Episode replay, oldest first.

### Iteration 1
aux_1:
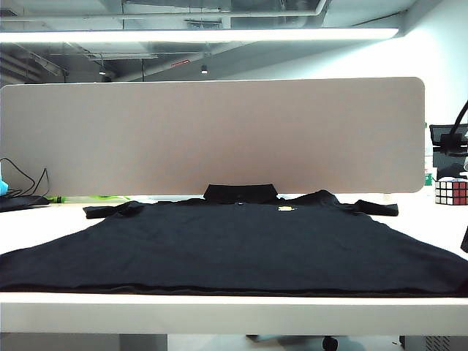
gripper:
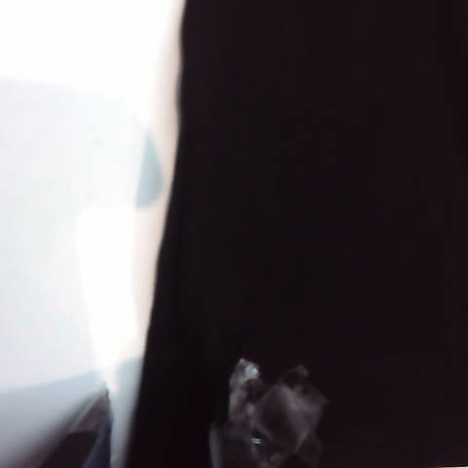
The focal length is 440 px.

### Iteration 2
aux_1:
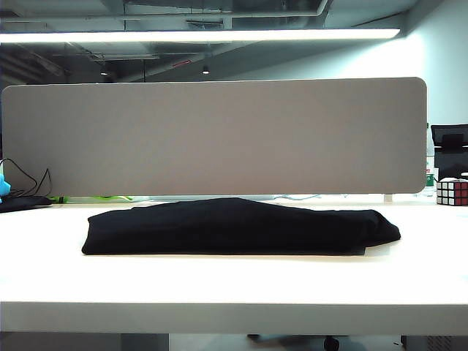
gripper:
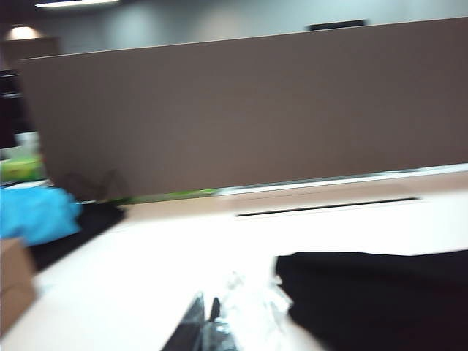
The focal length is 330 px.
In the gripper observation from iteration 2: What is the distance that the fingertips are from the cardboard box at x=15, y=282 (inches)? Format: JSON {"result_in": 17.5}
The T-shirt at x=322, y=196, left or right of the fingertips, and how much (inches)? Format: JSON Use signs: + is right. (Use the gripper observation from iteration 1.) {"right_in": 1.7}
